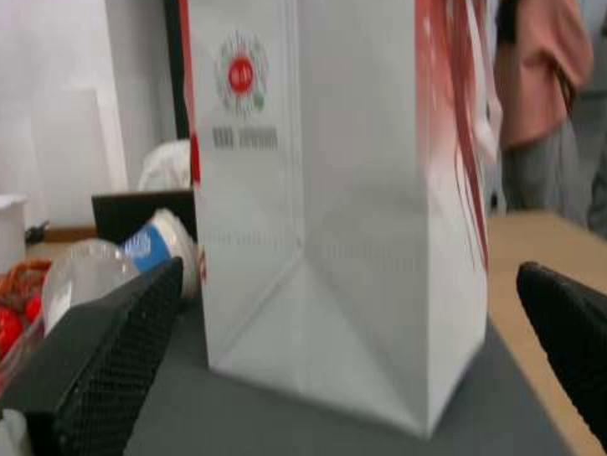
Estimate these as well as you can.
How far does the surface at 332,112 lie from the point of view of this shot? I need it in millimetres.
259mm
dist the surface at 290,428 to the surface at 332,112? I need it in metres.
0.161m
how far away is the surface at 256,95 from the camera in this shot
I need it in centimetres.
29.0cm
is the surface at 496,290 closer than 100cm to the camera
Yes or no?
Yes
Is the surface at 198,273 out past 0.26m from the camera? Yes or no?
Yes
